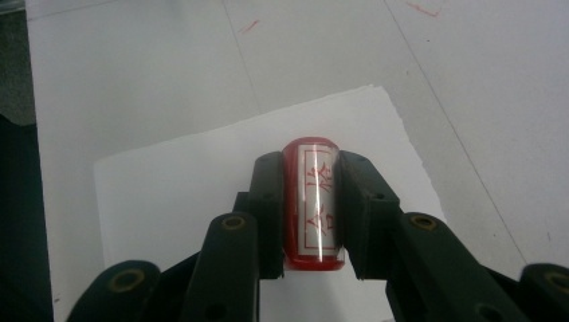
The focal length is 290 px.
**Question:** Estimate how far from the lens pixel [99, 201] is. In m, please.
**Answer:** Somewhere near 0.131 m.

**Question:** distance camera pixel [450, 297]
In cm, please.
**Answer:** Its depth is about 4.8 cm.

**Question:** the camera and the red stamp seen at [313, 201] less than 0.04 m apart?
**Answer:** no

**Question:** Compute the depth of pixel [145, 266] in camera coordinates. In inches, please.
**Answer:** I'd say 2.4 in.

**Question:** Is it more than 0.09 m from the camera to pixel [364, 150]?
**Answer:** yes

